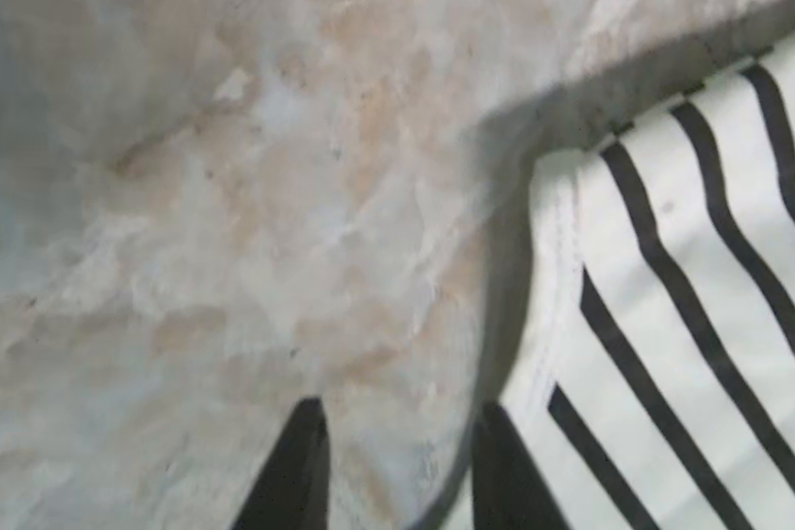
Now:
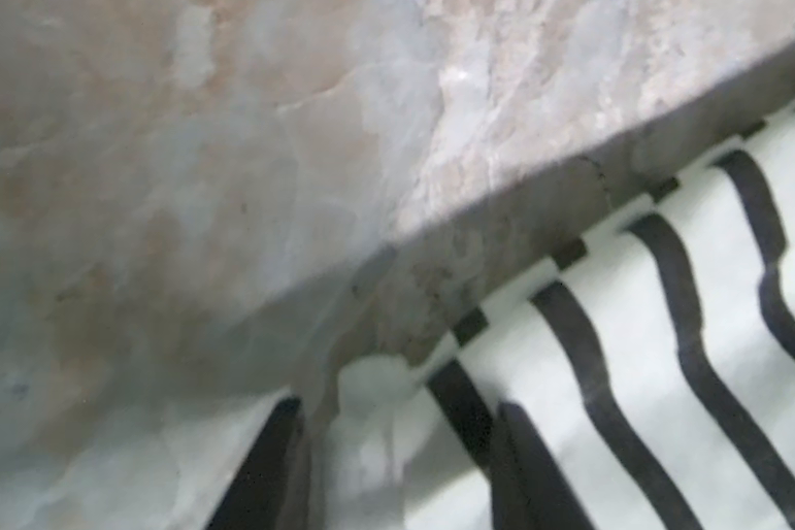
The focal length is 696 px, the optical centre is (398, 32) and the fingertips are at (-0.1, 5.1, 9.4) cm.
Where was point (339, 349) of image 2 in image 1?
[527, 154]
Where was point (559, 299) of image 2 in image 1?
[688, 112]
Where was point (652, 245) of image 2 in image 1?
[755, 84]
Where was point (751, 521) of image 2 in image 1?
out of view
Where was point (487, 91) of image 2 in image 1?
out of view
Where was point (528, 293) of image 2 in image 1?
[665, 109]
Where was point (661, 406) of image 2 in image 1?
[766, 226]
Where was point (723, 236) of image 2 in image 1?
out of view
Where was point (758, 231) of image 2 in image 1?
out of view
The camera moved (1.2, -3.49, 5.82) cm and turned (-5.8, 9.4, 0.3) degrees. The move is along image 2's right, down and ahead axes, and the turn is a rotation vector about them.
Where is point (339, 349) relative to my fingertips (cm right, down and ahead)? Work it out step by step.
Match in image 1: (527, 154)
Lens distortion: small
Without the rotation = (527, 154) rotated by (5.8, -9.4, -0.3) degrees = (411, 80)
Disparity in y = 80 − 349 = -269 px
Pixels from centre = 80 − 32 = 48 px
Depth = (focal length × move down − pixels from centre × move ahead) / disparity = (696 × (-3.49) − 48 × 5.82) / (-269) = (-2429.04 − 279.36) / (-269) = -2708.4 / (-269) = 10.1 cm
Right of the camera ≈ -0.9 cm
Down from the camera ≈ 4.3 cm
From the fingertips = (right, down, depth) − fingertips = (-0.9, 4.3, 10.1) − (-0.1, 5.1, 9.4) = (-0.8, -0.8, 0.7) cm
Between the fingers? maybe
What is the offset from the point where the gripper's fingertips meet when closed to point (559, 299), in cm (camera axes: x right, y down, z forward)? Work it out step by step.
Match in image 1: (688, 112)
Lens distortion: small
Without the rotation = (688, 112) rotated by (5.8, -9.4, -0.3) degrees = (560, 38)
Disparity in y = 38 − 299 = -261 px
Pixels from centre = 38 − 32 = 6 px
Depth = (focal length × move down − pixels from centre × move ahead) / disparity = (696 × (-3.49) − 6 × 5.82) / (-261) = (-2429.04 − 34.92) / (-261) = -2463.96 / (-261) = 9.4 cm
Right of the camera ≈ 2.2 cm
Down from the camera ≈ 3.4 cm
From the fingertips = (right, down, depth) − fingertips = (2.2, 3.4, 9.4) − (-0.1, 5.1, 9.4) = (2.3, -1.7, 0.0) cm
Between the fingers? maybe
